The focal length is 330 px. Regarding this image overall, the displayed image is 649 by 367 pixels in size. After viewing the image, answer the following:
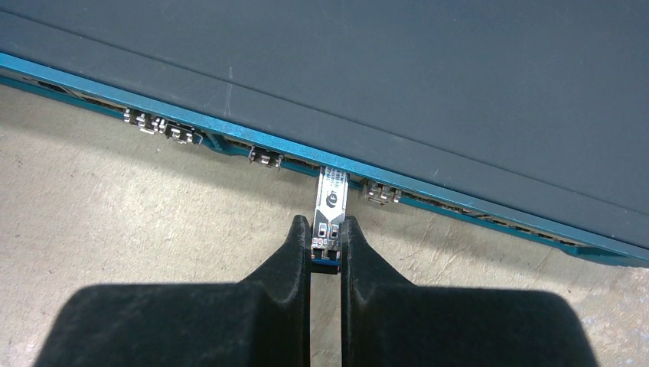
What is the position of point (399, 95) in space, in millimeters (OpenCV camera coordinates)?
(30, -40, 145)

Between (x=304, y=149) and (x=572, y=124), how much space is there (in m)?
0.131

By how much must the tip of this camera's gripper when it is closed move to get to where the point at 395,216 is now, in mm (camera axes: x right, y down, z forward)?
(37, -11, 33)

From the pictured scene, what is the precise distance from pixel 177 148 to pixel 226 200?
0.118 ft

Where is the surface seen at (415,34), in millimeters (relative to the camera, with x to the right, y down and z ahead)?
(39, -70, 151)

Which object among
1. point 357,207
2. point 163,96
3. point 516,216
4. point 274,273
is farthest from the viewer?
point 357,207

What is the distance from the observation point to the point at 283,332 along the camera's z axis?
0.189 ft

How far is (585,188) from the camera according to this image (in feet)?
0.511

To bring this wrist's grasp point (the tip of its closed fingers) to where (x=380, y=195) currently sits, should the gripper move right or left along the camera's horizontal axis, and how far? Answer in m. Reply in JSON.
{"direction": "right", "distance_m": 0.024}

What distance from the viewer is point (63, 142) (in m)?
0.156

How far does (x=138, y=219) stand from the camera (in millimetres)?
158

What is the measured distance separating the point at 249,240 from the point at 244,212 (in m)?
0.014

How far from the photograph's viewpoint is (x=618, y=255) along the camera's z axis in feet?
0.540

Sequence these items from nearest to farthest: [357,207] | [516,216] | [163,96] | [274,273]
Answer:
[274,273] → [163,96] → [516,216] → [357,207]

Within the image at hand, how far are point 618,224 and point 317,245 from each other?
144mm

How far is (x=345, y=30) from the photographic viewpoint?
145 mm

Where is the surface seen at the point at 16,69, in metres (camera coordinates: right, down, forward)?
(-0.115, -0.043, 0.120)

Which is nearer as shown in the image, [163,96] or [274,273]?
[274,273]

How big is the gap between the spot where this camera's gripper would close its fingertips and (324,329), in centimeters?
4.8

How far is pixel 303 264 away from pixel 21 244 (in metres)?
0.141

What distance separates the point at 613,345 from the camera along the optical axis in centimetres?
19.1

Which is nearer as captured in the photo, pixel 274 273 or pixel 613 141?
pixel 274 273

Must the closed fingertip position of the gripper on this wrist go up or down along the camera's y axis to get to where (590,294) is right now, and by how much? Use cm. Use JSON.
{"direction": "down", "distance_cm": 3.7}

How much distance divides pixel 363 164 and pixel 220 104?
62 mm

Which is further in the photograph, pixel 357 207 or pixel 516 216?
pixel 357 207

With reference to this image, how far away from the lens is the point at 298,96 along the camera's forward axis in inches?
5.40

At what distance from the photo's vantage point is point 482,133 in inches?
5.91
